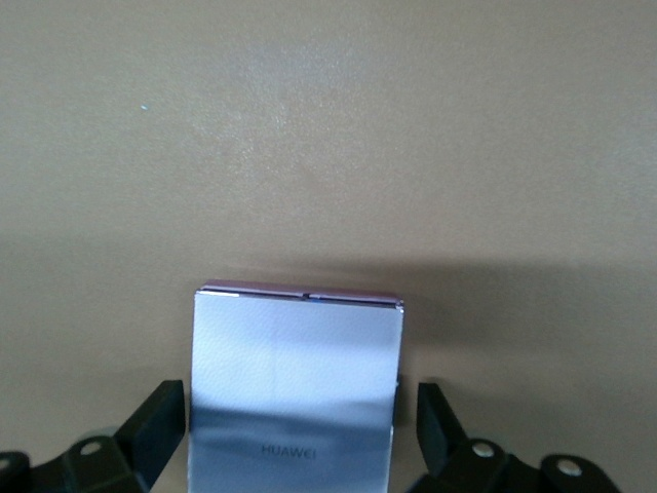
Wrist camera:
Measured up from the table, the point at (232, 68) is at 0.0 cm.
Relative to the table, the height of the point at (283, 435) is 1.6 cm.
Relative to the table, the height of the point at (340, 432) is 1.5 cm.
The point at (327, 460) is 1.6 cm above the table.
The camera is 15.1 cm above the table.
